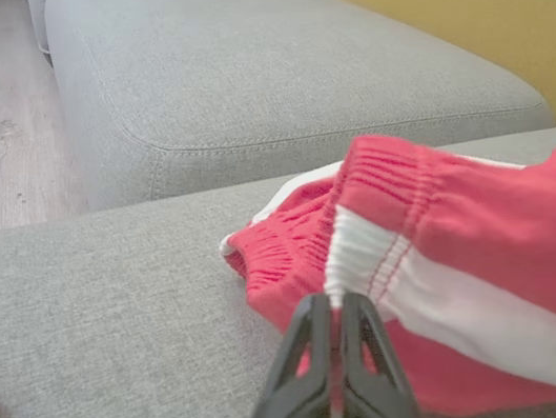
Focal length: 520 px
Need to know the nearer one: pixel 136,349 or pixel 242,164. Reply in plain English.

Between pixel 242,164 and pixel 136,349, the nearer to the camera turns out to be pixel 136,349.

What depth does the camera see pixel 349,269 at, in cm? Reply in plain English.

Pixel 349,269 appears at a camera distance of 10.3 centimetres.

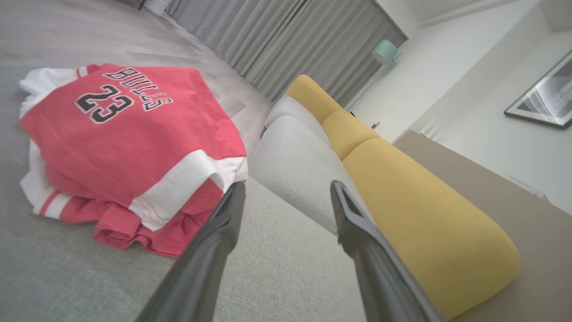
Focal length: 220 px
Need to know the nearer one: pixel 239,103 or pixel 99,272. Reply in plain English.

Between pixel 99,272 and pixel 239,103, the nearer to the camera turns out to be pixel 99,272.

What depth does the camera see pixel 415,289 at, in cm? Reply in plain English.

Pixel 415,289 appears at a camera distance of 5.7 centimetres.

